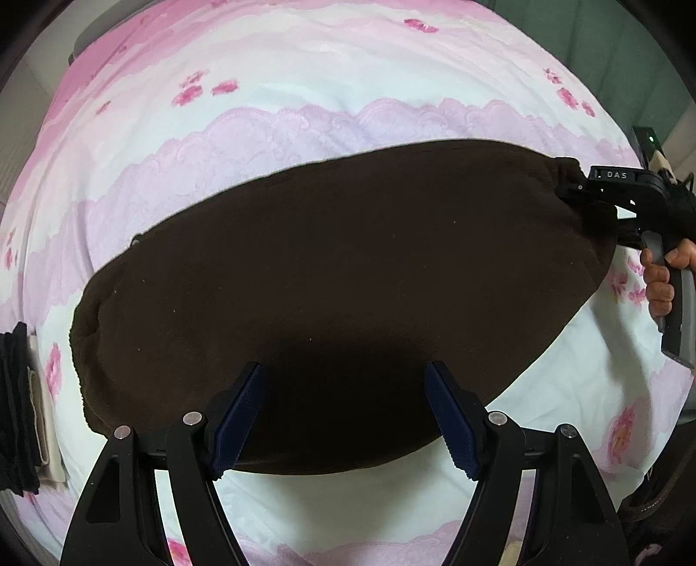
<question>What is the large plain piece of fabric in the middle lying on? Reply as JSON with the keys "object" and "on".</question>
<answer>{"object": "large plain piece of fabric", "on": "floral bedspread"}</answer>
<question>From the viewpoint of this shot, is pixel (294, 370) under 6 centimetres away?</question>
<answer>no</answer>
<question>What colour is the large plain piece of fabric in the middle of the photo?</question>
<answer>The large piece of fabric is dark brown.</answer>
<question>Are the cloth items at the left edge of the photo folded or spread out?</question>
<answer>Folded</answer>
